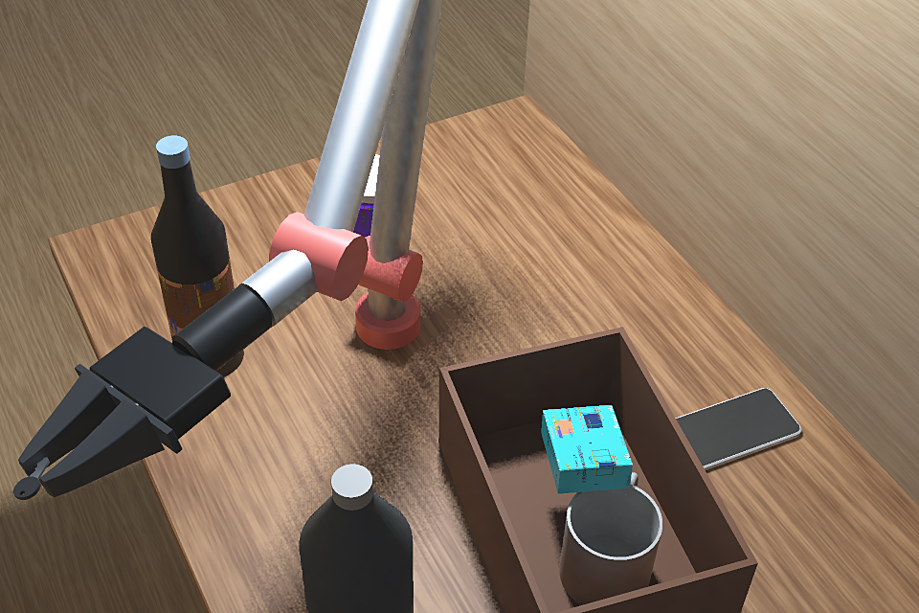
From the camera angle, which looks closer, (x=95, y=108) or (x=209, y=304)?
(x=209, y=304)

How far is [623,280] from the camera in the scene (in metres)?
1.495

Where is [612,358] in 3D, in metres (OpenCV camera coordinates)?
(0.162, 0.055, 1.293)

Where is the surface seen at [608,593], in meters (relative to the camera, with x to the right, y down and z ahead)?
(0.139, 0.268, 1.142)

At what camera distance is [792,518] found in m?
1.251

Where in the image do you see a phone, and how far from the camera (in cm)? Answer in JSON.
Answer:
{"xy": [738, 427], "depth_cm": 132.4}

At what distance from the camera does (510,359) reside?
4.072ft

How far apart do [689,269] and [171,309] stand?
63.0 cm

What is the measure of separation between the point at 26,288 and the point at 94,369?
1.489m

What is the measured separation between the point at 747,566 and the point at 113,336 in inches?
29.93

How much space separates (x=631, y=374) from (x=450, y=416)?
7.63 inches

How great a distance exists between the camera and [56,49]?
2.897 metres

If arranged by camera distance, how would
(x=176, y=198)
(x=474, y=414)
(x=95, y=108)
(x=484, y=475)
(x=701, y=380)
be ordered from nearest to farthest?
(x=484, y=475)
(x=176, y=198)
(x=474, y=414)
(x=701, y=380)
(x=95, y=108)

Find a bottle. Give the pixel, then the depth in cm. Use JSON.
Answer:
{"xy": [189, 245], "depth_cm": 122.9}

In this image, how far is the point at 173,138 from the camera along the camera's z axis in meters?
1.186

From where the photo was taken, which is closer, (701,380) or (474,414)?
(474,414)

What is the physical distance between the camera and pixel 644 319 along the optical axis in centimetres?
144.8

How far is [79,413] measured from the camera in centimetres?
91.0

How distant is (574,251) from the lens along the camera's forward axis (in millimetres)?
1529
